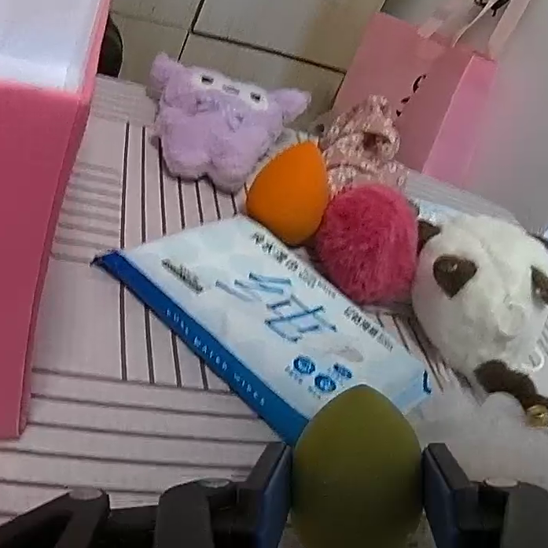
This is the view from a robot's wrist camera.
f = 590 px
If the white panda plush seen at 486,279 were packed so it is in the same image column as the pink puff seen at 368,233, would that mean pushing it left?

yes

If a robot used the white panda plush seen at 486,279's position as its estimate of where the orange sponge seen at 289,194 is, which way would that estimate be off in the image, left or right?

right

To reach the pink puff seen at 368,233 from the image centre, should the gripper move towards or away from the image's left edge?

away from

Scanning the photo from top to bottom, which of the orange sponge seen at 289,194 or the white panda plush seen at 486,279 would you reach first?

the orange sponge

